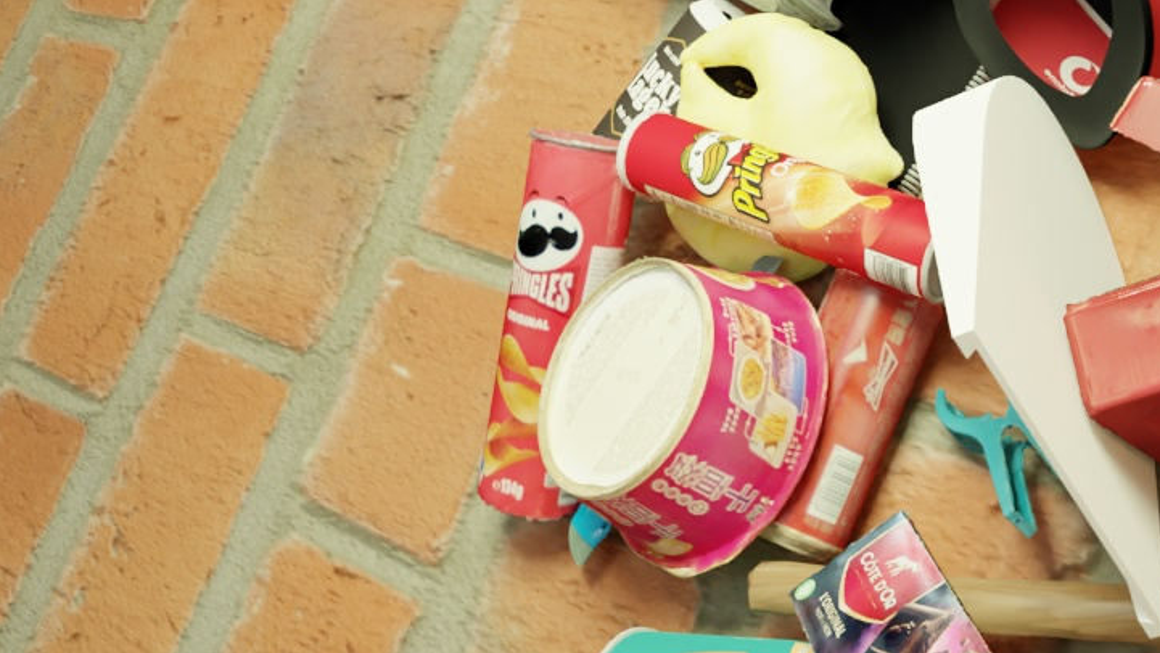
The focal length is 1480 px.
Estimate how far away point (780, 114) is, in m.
0.863
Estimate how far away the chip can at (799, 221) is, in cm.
82.6
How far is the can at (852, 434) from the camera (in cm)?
83.0
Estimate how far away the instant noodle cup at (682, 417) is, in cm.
82.3
